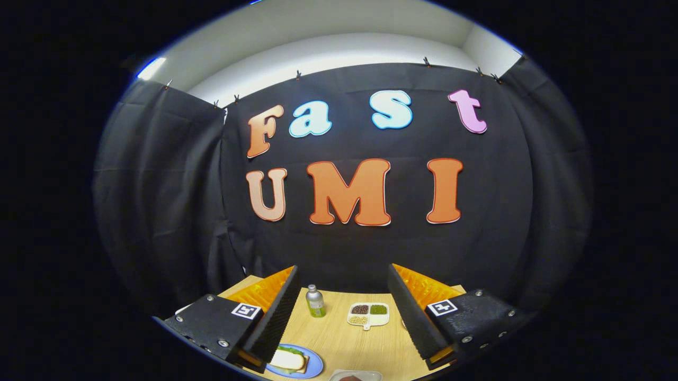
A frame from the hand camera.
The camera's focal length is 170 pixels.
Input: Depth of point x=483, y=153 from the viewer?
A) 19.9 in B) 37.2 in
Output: A) 19.9 in
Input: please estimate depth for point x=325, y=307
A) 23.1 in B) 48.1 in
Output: A) 23.1 in
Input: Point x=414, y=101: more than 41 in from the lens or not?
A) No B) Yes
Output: A) No
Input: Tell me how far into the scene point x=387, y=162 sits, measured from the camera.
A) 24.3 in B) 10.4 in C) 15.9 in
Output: A) 24.3 in
